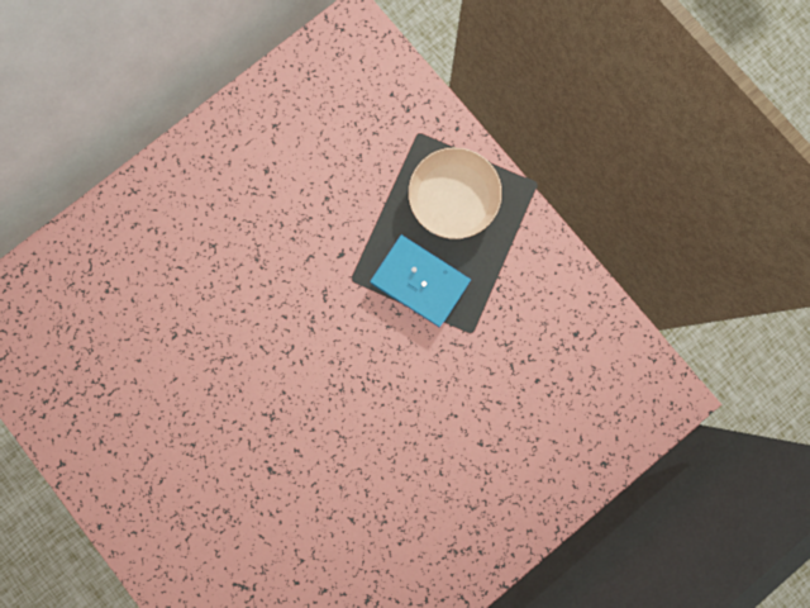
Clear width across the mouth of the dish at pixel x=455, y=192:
0.140 m
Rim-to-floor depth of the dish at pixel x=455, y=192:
0.035 m
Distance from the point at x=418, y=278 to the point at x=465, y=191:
0.162 m
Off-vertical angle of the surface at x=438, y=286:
90 deg
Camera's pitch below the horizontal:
84 deg
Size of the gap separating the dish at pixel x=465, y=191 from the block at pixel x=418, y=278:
0.029 m
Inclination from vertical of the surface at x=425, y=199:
90 deg
